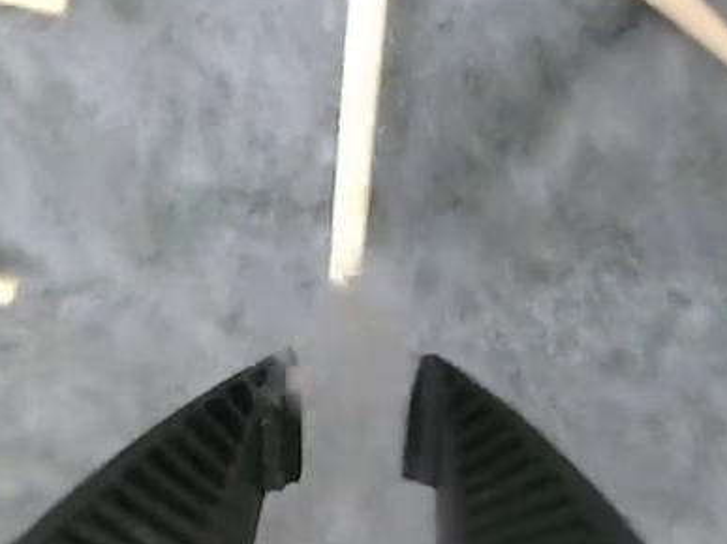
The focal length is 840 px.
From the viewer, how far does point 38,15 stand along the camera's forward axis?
0.14 m

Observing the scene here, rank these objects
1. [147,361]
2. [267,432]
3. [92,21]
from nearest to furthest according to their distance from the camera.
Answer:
[267,432]
[92,21]
[147,361]

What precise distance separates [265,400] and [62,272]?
0.205 ft

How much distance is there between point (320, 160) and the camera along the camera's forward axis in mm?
147

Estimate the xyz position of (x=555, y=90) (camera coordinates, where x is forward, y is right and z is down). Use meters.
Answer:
(0.141, 0.032, -0.030)

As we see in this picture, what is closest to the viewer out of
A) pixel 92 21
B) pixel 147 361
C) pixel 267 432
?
pixel 267 432

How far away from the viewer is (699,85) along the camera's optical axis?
0.14 metres

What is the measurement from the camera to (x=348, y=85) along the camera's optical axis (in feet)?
0.44

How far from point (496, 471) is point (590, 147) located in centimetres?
6.5

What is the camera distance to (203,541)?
92 millimetres

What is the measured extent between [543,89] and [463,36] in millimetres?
16

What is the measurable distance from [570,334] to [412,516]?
5.2 centimetres

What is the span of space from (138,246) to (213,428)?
0.06 metres

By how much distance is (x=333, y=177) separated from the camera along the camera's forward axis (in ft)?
0.49

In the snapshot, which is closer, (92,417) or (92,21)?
(92,21)

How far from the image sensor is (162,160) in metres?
0.15

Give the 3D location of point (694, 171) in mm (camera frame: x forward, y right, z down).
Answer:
(146, 57, -17)

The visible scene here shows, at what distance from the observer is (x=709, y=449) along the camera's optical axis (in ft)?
0.56

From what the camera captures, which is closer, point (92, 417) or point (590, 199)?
point (590, 199)

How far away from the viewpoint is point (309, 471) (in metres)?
0.17

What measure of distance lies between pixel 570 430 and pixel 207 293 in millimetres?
76

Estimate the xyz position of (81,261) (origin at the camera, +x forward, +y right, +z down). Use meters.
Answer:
(0.155, -0.052, -0.002)
